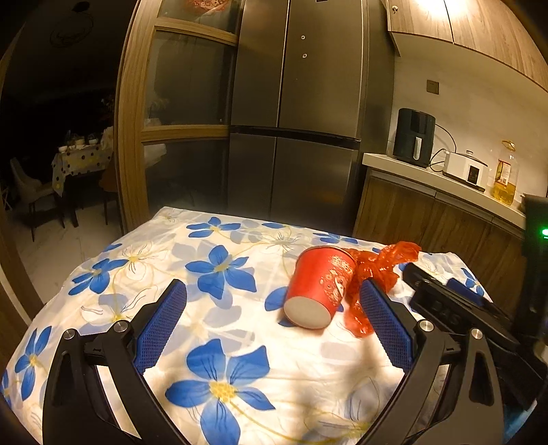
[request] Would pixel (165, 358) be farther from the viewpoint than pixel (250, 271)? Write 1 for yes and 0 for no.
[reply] 0
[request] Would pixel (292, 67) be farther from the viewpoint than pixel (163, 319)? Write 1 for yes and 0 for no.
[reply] 1
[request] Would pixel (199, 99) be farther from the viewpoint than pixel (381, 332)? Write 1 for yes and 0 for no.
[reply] 1
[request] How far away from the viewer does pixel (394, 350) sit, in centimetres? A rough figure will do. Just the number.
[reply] 7
